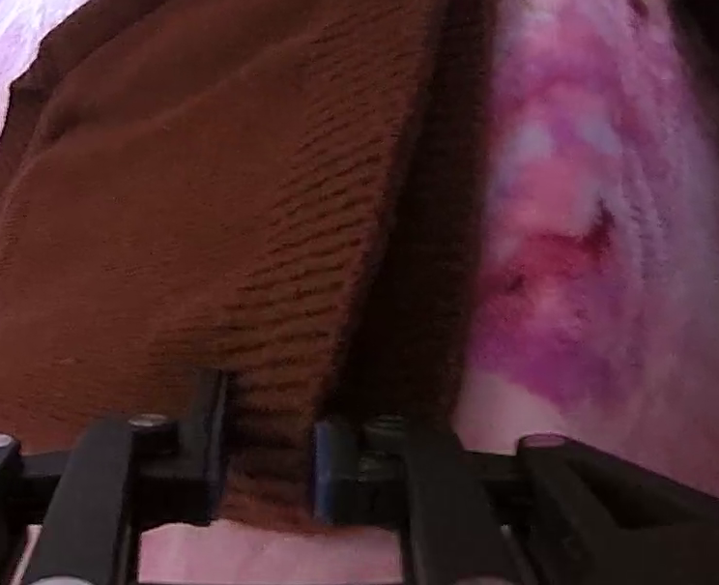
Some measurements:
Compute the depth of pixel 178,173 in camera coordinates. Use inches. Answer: 9.0 inches
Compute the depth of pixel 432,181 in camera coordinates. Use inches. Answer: 6.6 inches
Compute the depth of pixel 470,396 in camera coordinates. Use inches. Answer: 5.7 inches
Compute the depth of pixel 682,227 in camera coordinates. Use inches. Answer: 7.3 inches
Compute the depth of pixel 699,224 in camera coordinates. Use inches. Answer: 7.7 inches
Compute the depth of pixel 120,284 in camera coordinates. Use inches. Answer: 8.9 inches
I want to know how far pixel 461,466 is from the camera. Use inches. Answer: 3.6 inches
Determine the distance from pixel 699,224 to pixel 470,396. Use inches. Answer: 4.0 inches
